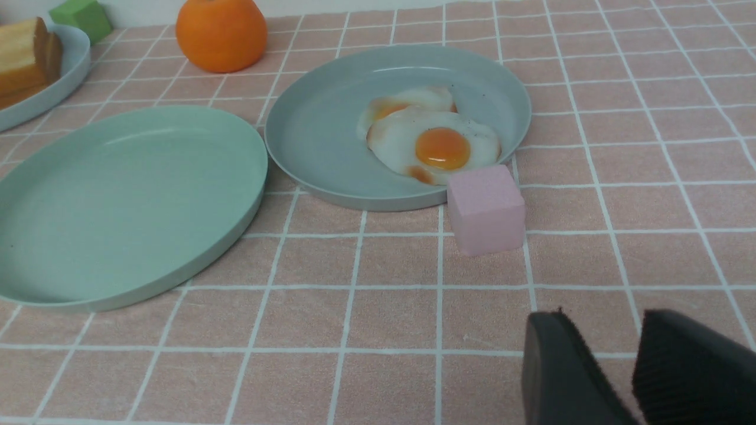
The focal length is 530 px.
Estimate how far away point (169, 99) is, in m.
0.459
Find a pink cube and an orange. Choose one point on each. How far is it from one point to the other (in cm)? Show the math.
Pink cube: pixel (486, 202), depth ≈ 28.1 cm
Orange: pixel (221, 27), depth ≈ 44.2 cm
Offset in the image plane ≈ 24.1 cm
Depth offset = 44.2 − 28.1 = 16.1 cm
Total distance = √(offset in the image plane² + depth offset²) = √(24.1² + 16.1²) = 29.0 cm
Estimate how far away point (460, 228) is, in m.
0.288
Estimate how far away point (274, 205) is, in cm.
34.8
